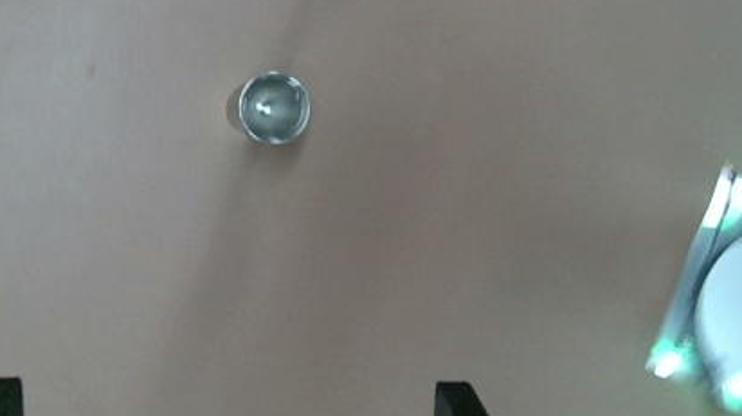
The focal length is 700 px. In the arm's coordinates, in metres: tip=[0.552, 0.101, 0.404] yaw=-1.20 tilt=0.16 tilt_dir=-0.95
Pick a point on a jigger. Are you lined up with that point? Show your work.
Jigger: pixel (274, 108)
Where the gripper would land: (187, 181)
Error right in the picture: about 0.071 m
Error up in the picture: about 0.058 m
Picture right, in the arm's axes = (cos(yaw), sin(yaw)) = (cos(-1.20), sin(-1.20)) = (0.362, -0.932)
Picture up, in the arm's axes = (-sin(yaw), cos(yaw)) = (0.932, 0.362)
Move = error right * picture right + error up * picture up = 0.071 * (0.362, -0.932) + 0.058 * (0.932, 0.362) = (0.080, -0.045) m
New position = tip + move = (0.552, 0.101) + (0.080, -0.045) = (0.632, 0.056) m
Length of the move = sqrt(0.080^2 + (-0.045)^2) = 0.092 m
Lined up (within 0.02 m)? 0.092 >= 0.02, so no
